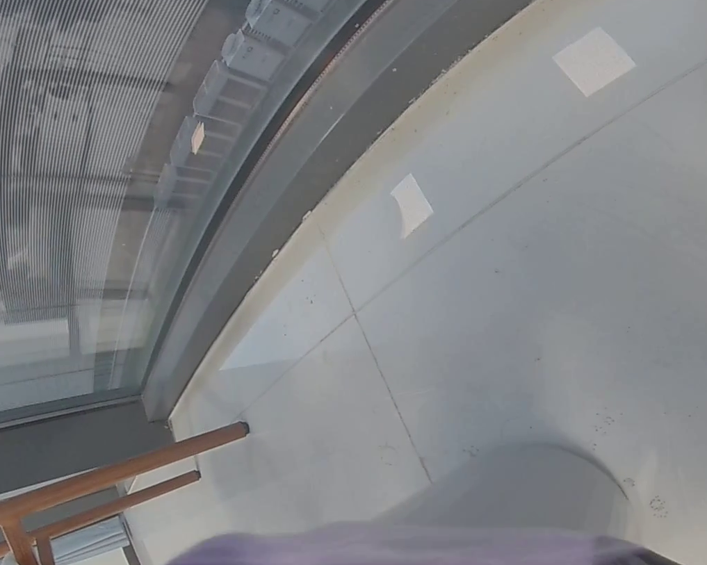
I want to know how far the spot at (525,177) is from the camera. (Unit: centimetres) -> Maybe 25.8 cm.
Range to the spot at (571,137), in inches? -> Estimated at 9.3 in.
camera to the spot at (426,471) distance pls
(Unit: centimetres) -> Its depth is about 30.9 cm.
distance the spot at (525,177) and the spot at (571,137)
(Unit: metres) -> Looks like 0.046 m.
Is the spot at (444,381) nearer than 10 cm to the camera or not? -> No.
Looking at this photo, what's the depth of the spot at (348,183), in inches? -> Depth: 15.2 in.
